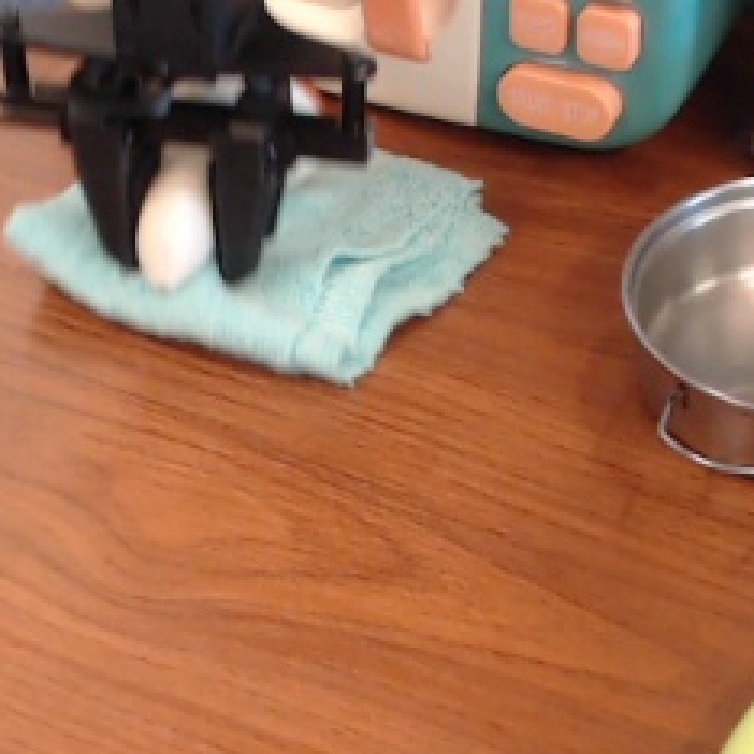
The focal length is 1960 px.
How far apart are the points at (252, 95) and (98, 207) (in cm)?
5.5
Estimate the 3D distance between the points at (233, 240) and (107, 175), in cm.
3.7
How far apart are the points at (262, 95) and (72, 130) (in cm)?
5.1
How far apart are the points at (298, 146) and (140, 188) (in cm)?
5.3
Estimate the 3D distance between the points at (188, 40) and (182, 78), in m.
0.010
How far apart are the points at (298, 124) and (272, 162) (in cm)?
1.2
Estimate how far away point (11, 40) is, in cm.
50.6
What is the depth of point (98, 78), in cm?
51.1
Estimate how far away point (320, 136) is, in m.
0.512
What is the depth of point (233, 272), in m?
0.538
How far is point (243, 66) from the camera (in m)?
0.497
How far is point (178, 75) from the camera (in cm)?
49.7
